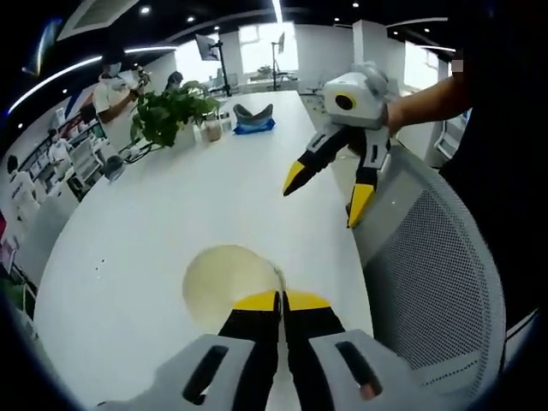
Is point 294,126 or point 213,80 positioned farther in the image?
point 213,80

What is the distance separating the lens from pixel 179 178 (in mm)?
517

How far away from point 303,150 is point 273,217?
0.990 feet

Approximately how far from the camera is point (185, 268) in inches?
11.39

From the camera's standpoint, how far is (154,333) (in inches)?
7.53

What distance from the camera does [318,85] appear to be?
4125 mm

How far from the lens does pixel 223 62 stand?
62.73 inches

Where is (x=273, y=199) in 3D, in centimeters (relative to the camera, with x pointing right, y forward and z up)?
(-0.9, 40.9, 1.2)

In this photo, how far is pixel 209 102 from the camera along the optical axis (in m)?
0.61

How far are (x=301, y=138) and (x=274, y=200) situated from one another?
0.35 meters

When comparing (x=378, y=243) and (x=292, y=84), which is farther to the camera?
(x=292, y=84)

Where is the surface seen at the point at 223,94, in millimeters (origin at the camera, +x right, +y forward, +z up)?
(-669, 1857, 1341)

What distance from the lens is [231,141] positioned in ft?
2.22

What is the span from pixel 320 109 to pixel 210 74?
10.581 ft

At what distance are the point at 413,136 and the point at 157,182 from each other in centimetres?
304.7

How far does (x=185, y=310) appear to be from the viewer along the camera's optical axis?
0.23 m

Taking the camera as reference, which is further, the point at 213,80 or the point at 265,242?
the point at 213,80
